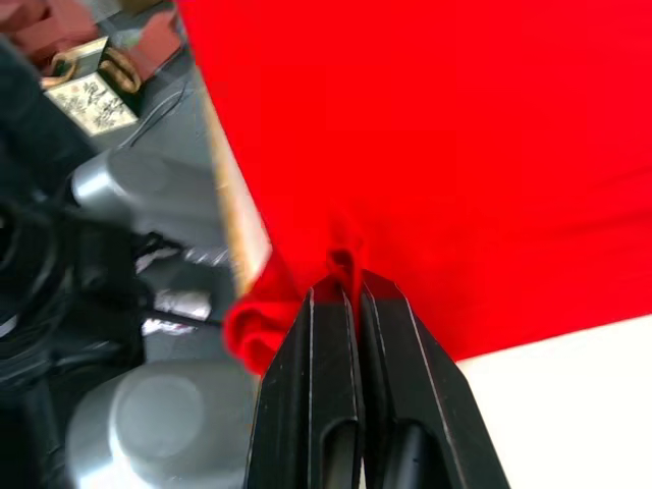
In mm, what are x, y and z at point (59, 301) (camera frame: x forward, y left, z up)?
(260, 175, -39)

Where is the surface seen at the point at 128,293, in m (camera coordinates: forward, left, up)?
(0.310, 0.154, -0.040)

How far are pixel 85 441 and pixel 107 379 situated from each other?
0.043 m

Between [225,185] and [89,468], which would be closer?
[225,185]

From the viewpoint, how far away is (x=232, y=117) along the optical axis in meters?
0.171

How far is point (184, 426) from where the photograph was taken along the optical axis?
10.13 inches

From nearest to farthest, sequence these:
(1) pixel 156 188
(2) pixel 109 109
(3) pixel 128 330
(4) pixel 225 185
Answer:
(4) pixel 225 185 → (3) pixel 128 330 → (1) pixel 156 188 → (2) pixel 109 109

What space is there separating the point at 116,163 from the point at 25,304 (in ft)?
0.541

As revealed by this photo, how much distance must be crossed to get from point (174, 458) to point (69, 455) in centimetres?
6.6

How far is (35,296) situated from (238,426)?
15.7 cm

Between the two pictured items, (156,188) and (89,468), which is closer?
(89,468)

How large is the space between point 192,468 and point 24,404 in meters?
0.119

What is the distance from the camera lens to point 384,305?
0.074 metres

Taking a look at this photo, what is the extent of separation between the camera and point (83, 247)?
0.287m

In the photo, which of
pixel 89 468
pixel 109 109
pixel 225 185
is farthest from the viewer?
pixel 109 109

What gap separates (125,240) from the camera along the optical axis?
0.348 m

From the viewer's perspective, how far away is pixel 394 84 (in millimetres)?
170

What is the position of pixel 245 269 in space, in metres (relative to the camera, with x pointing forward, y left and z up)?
(0.154, 0.032, -0.011)

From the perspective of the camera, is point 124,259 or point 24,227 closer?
point 24,227

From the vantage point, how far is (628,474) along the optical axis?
0.117m

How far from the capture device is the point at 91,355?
27.4 centimetres

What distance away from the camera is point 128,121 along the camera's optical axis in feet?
4.444

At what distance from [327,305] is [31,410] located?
11.17 inches
